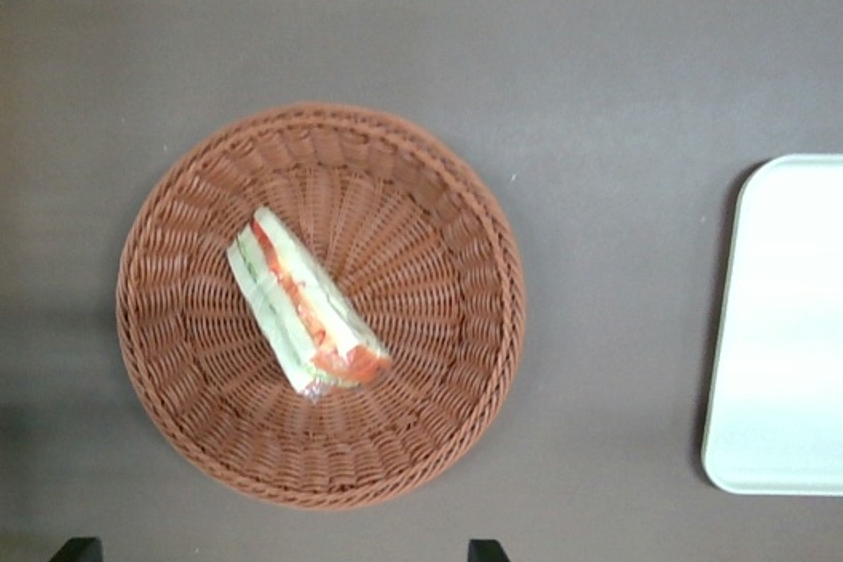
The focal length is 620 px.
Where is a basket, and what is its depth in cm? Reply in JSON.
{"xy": [398, 217], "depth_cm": 46.9}
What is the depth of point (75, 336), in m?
0.513
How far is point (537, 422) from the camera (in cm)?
51.1
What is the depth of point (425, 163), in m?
0.422
